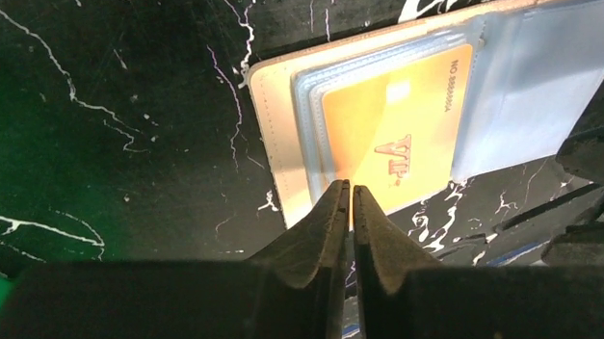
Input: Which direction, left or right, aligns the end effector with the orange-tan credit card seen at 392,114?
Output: Easy: right.
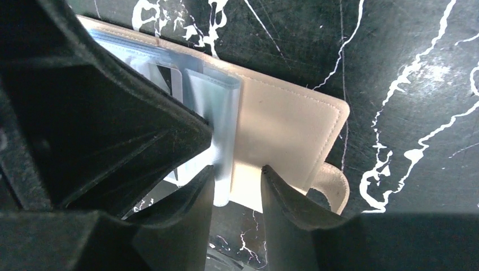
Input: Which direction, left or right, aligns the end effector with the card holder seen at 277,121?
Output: Easy: right.
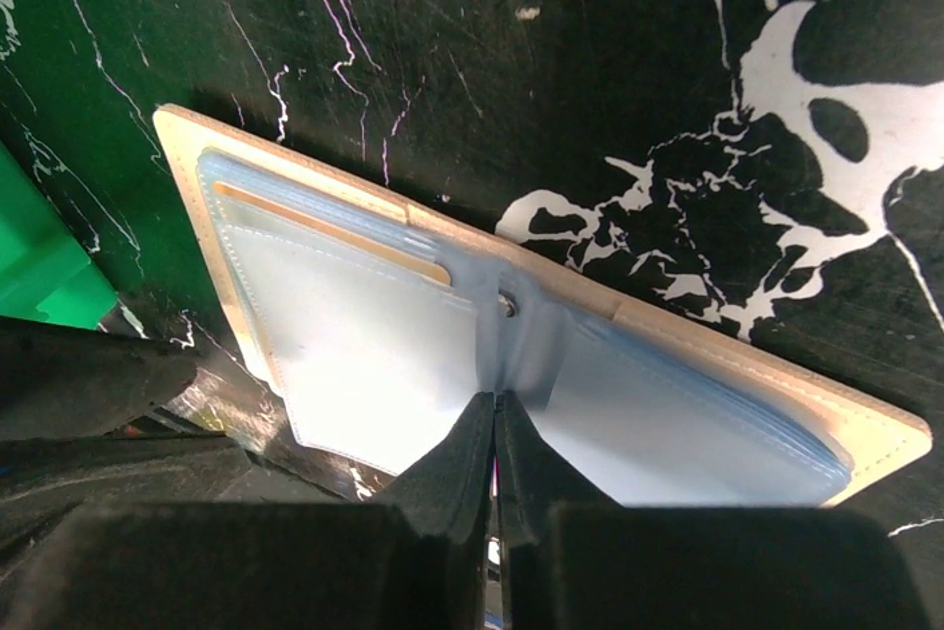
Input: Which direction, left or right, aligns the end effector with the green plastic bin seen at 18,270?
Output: Easy: left.
